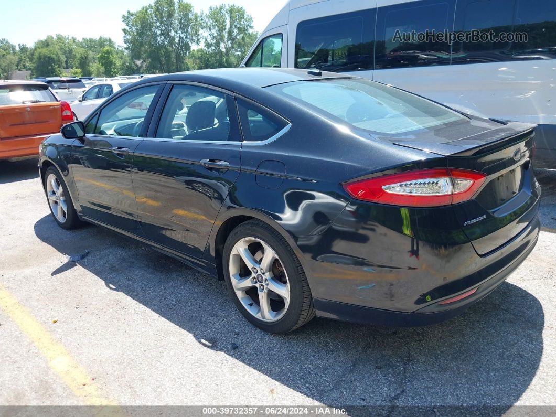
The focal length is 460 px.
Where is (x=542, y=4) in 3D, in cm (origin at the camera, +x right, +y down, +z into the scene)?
(294, -226, 511)

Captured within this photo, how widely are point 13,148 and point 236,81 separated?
6295 mm

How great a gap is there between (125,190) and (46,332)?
126 cm

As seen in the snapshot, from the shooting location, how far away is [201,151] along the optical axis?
3.08m

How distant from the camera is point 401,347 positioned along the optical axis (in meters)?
2.71

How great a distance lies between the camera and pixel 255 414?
7.43 ft

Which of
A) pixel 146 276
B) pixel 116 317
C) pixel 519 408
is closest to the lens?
pixel 519 408

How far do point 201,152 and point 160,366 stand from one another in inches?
53.8

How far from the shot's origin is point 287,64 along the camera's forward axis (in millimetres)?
8211

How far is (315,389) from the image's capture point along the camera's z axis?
2396 millimetres

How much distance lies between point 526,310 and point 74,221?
4320 mm

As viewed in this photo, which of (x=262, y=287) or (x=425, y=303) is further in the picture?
(x=262, y=287)

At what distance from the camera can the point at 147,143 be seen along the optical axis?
3543 millimetres

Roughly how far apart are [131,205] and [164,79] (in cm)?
106

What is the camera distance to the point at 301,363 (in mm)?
2619

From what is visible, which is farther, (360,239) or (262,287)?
(262,287)

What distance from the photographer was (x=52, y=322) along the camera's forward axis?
321 cm

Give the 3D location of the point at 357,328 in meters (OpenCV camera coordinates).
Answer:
(0.51, 0.76, 2.94)

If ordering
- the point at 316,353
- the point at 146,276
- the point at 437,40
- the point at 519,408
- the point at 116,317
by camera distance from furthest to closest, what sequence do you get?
1. the point at 437,40
2. the point at 146,276
3. the point at 116,317
4. the point at 316,353
5. the point at 519,408

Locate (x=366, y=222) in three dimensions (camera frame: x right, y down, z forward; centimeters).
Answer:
(44, 7, 226)

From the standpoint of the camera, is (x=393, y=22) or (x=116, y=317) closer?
(x=116, y=317)

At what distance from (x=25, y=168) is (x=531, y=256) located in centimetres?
895

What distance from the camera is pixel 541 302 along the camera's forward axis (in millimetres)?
3059
